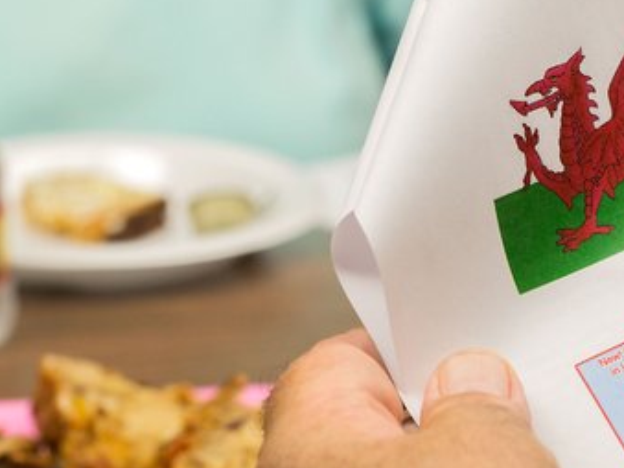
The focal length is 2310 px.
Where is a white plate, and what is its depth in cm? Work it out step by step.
Position in the image: (164, 177)
Edges: (6, 214), (319, 192)
Span in the image = sqrt((319 - 6)^2 + (214 - 192)^2) = 314 px
Actual span: about 20.0 cm
Distance from the camera = focal length * actual span / span in the image = 2310 * 20.0 / 314 = 147.1 cm
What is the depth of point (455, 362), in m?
0.773
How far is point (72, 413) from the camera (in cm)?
107.0
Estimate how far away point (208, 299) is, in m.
1.348
